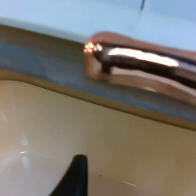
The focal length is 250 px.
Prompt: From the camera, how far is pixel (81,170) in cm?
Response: 9.6 cm.

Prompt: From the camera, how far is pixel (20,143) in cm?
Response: 35.4 cm.

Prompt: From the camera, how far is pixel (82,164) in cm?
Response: 10.2 cm.

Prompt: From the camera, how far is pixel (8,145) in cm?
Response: 34.9 cm.

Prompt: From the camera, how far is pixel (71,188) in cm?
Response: 8.2 cm.

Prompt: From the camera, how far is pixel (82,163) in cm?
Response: 10.3 cm.

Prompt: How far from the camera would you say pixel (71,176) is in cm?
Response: 9.1 cm.

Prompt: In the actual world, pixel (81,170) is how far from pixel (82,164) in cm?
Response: 0.6 cm.

